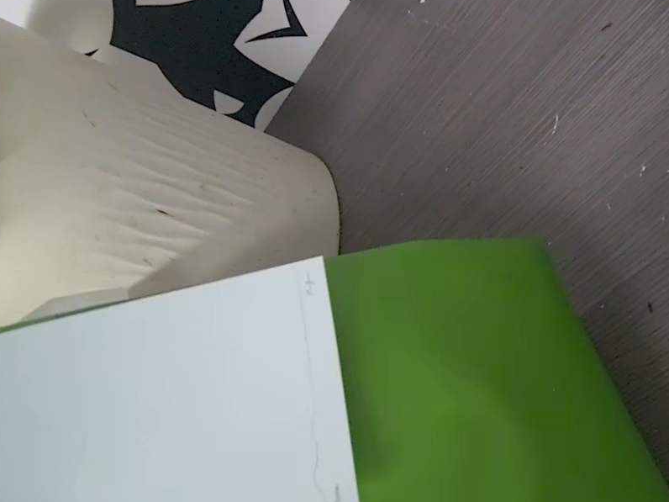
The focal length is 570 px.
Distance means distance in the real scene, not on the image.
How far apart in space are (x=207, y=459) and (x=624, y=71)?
26.4 cm

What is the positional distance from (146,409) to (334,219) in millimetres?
344

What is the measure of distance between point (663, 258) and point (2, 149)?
380 mm

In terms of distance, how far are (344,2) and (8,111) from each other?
0.352 m

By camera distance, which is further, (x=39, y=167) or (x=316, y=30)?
(x=316, y=30)

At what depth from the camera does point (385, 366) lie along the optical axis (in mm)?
198

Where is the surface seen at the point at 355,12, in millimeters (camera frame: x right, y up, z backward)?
(25, 226, -583)

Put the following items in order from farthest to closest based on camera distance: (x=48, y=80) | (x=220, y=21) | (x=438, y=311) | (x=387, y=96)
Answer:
(x=220, y=21), (x=387, y=96), (x=48, y=80), (x=438, y=311)

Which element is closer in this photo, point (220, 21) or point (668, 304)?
point (668, 304)

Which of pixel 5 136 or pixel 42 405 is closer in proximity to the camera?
pixel 42 405

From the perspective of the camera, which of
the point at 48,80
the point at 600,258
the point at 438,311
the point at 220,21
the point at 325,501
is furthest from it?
the point at 220,21

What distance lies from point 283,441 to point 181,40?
0.558m

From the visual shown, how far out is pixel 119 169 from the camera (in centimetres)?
43.3

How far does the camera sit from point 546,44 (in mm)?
339

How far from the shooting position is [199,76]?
2.286ft

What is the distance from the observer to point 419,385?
0.636 ft

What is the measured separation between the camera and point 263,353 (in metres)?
0.204

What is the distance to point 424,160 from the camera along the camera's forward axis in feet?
1.432

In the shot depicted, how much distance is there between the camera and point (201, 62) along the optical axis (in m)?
0.681

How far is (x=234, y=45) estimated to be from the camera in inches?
26.28

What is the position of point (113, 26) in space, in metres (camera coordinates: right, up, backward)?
(-0.209, 0.211, -0.642)

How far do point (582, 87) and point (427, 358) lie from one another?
0.656 ft

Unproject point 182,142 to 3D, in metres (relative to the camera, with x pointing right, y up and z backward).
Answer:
(-0.107, 0.077, -0.474)
